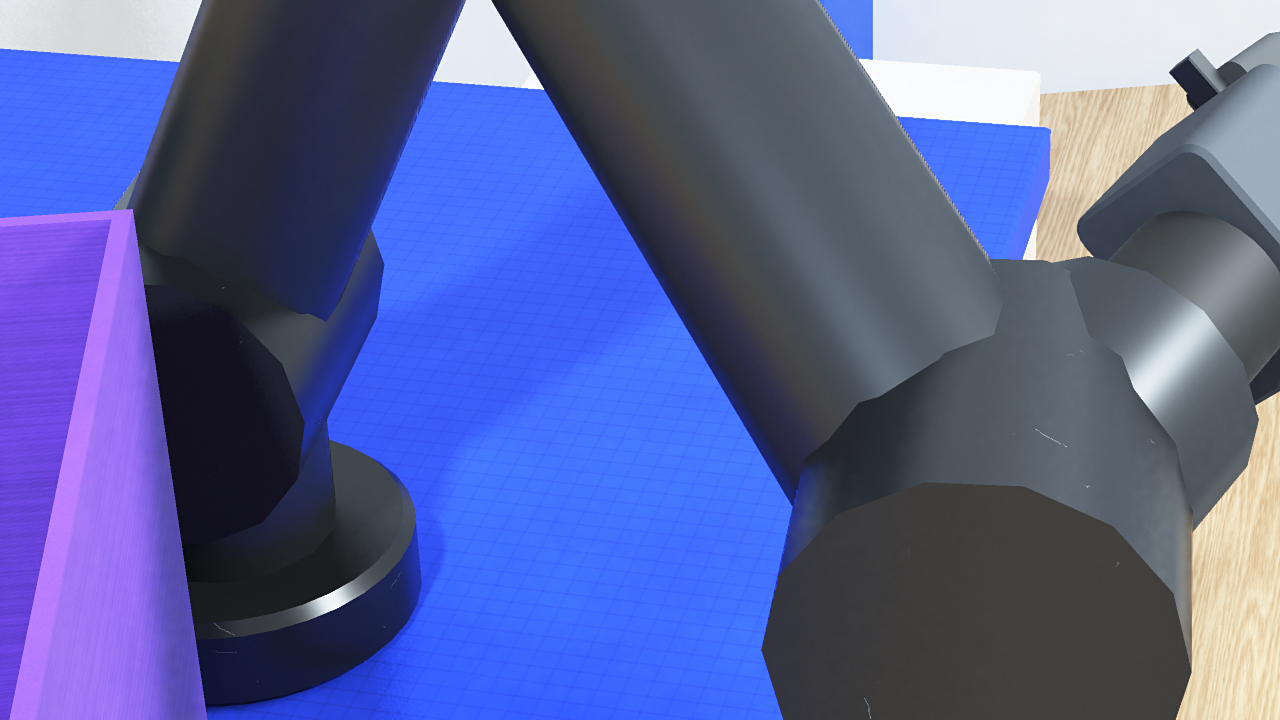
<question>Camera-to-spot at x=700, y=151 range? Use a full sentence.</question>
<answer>The camera sees the spot at x=700, y=151 at a depth of 0.759 metres.</answer>
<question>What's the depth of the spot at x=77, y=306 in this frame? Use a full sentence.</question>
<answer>The z-distance from the camera to the spot at x=77, y=306 is 0.859 metres.</answer>
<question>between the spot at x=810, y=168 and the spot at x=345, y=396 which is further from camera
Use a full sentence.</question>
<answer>Given the spot at x=810, y=168 and the spot at x=345, y=396, the farther one from the lens is the spot at x=345, y=396.</answer>
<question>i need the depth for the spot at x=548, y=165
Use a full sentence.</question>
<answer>The camera is separated from the spot at x=548, y=165 by 1.362 metres.</answer>
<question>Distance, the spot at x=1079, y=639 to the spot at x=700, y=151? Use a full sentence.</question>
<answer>The direct distance between the spot at x=1079, y=639 and the spot at x=700, y=151 works out to 0.164 metres.</answer>
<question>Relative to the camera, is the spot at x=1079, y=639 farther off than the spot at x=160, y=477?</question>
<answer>No</answer>
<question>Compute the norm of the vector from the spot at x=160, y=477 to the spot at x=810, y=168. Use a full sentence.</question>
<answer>The distance from the spot at x=160, y=477 to the spot at x=810, y=168 is 0.237 metres.</answer>
